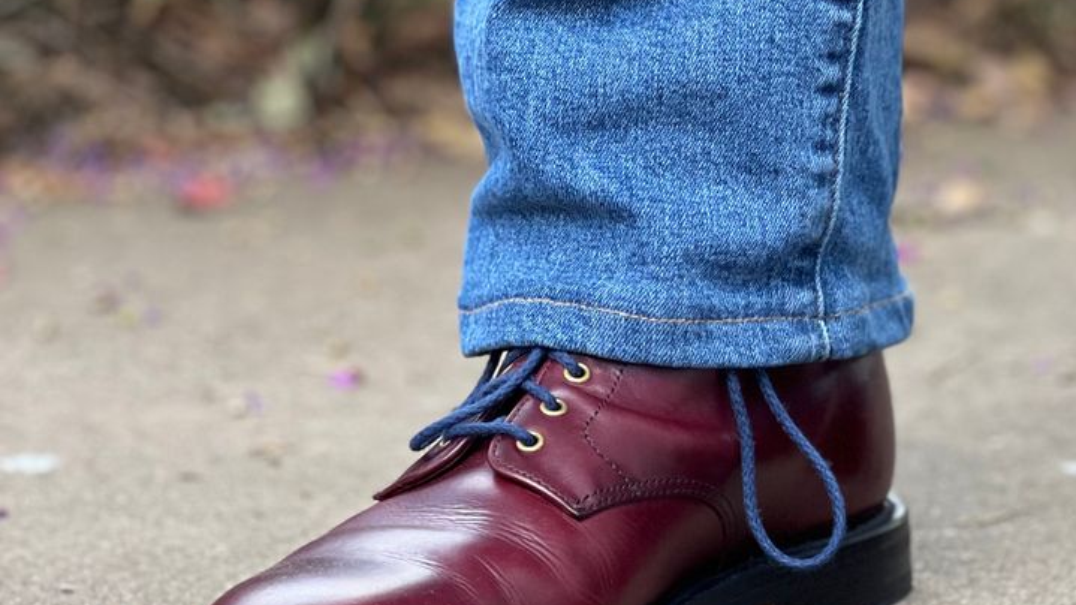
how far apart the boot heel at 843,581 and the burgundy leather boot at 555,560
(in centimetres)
11.8cm
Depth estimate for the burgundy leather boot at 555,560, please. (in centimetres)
83.7cm
